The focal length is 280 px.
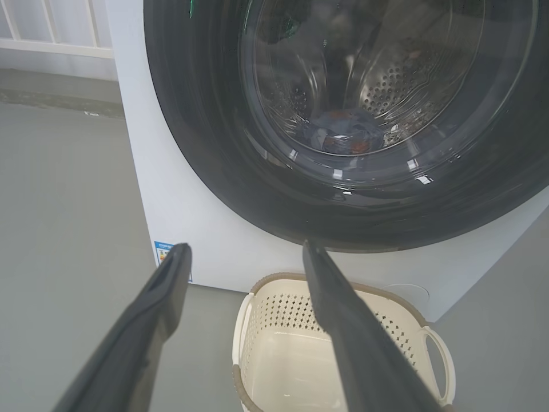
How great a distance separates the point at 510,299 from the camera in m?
0.671

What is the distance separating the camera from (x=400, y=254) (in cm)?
47.2

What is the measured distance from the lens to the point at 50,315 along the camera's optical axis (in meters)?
0.449

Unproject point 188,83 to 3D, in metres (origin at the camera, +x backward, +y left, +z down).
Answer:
(-0.295, 0.094, -0.133)

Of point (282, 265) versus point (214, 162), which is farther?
point (282, 265)

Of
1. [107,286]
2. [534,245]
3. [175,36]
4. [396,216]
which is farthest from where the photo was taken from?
[534,245]

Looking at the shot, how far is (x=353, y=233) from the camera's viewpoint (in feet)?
1.301

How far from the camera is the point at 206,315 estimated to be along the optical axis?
0.514m

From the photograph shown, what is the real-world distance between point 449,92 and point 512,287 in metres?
0.616

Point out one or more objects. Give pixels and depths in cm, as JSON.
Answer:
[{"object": "washing machine door", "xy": [210, 143], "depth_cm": 34.1}]

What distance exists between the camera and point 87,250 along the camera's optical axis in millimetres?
562

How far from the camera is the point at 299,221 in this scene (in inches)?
15.96

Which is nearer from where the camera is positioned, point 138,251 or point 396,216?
point 396,216

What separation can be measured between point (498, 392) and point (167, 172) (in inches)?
26.22

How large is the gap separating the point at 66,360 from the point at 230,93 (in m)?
0.466

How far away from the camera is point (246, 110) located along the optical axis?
347 mm

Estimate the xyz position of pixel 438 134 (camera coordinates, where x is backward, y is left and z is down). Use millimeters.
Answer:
(-362, -205, -90)

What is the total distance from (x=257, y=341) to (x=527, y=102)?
489mm
